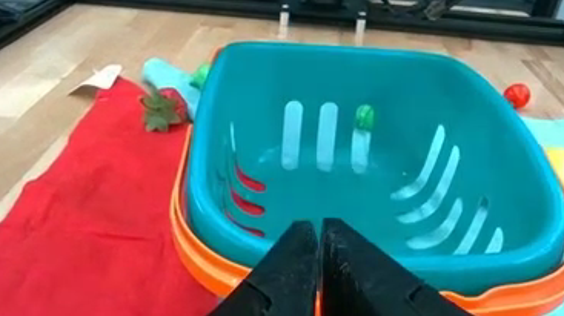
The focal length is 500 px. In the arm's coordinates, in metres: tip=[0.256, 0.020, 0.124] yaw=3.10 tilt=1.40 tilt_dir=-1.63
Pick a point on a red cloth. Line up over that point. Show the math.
Red cloth: pixel (74, 273)
Where the gripper would land: below the image
Gap right in the image ≈ -0.110 m
Gap up in the image ≈ 0.117 m
Image right, in the arm's axes = (cos(yaw), sin(yaw)) = (cos(3.10), sin(3.10)) = (-0.999, 0.042)
Image up, in the arm's axes = (-sin(yaw), cos(yaw)) = (-0.042, -0.999)
Move = gap right * image right + gap up * image up = -0.110 * (-0.999, 0.042) + 0.117 * (-0.042, -0.999) = (0.105, -0.122) m
Goal = tip + move = (0.256, 0.020) + (0.105, -0.122) = (0.361, -0.102) m
Length of the move = sqrt(0.105^2 + (-0.122)^2) = 0.161 m
Already lined up (within 0.02 m)? 0.161 >= 0.02, so no
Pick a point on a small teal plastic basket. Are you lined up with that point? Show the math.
Small teal plastic basket: pixel (364, 135)
Where the gripper would land: below the image
Gap right in the image ≈ 0.067 m
Gap up in the image ≈ 0.250 m
Image right, in the arm's axes = (cos(yaw), sin(yaw)) = (cos(3.10), sin(3.10)) = (-0.999, 0.042)
Image up, in the arm's axes = (-sin(yaw), cos(yaw)) = (-0.042, -0.999)
Move = gap right * image right + gap up * image up = 0.067 * (-0.999, 0.042) + 0.250 * (-0.042, -0.999) = (-0.077, -0.247) m
Goal = tip + move = (0.256, 0.020) + (-0.077, -0.247) = (0.179, -0.227) m
Length of the move = sqrt((-0.077)^2 + (-0.247)^2) = 0.259 m
Lined up (within 0.02 m)? 0.259 >= 0.02, so no
